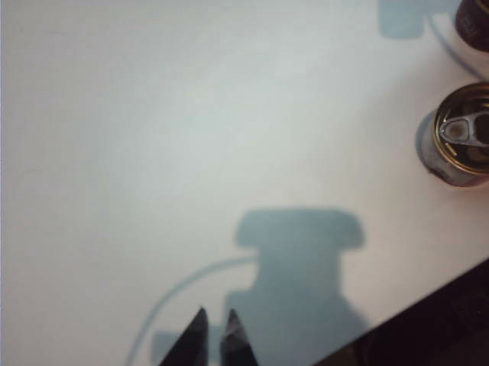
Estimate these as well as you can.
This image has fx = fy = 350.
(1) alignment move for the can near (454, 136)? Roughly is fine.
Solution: right: 12 centimetres; up: 1 centimetre
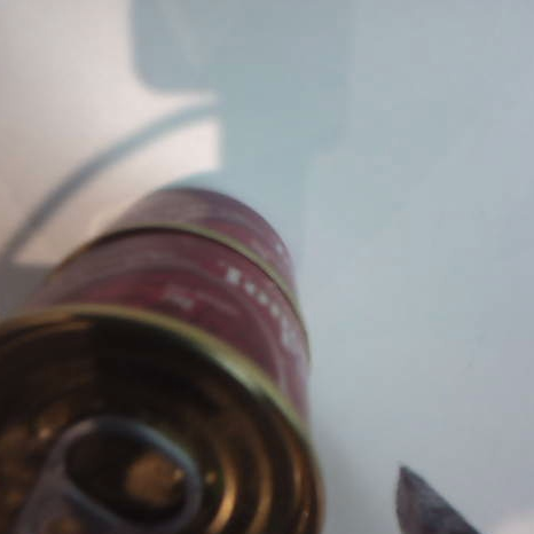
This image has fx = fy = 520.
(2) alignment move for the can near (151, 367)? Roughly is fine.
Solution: left: 0 centimetres; up: 4 centimetres
